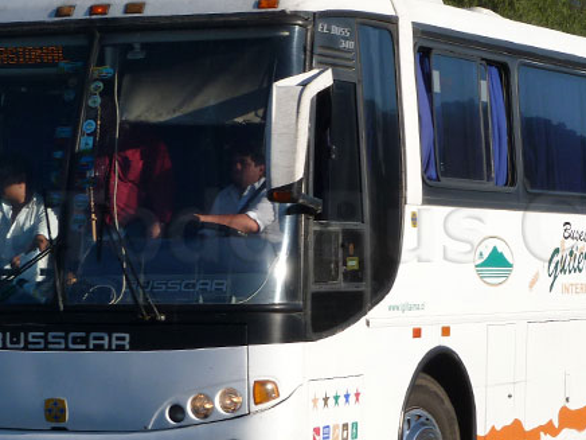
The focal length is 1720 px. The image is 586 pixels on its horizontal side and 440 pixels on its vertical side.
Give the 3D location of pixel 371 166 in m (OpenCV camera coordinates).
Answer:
(0.46, -0.32, 10.16)

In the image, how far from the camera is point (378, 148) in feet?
33.6

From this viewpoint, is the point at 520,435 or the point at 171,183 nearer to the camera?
the point at 171,183

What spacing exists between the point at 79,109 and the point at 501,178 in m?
3.35

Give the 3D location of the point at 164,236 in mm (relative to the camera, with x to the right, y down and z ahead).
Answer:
(-696, 87, 9353)

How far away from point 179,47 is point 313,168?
1.02 meters

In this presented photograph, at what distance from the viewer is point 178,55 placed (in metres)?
9.69

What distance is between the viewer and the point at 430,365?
433 inches

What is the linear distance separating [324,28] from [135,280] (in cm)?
182

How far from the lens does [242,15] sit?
9.70 m

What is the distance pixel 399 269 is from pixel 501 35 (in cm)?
245

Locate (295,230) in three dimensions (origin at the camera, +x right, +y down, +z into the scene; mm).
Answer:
(11, 59, 9434)

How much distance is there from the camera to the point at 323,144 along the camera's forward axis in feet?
31.9

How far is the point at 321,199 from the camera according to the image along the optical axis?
9703mm

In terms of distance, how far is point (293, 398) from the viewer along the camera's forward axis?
925 centimetres

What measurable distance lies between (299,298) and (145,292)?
83 centimetres

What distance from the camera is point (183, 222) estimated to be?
9.34 metres

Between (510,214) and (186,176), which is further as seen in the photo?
(510,214)

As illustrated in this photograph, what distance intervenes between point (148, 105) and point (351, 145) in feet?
4.05

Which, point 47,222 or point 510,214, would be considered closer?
point 47,222

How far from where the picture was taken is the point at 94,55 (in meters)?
9.81
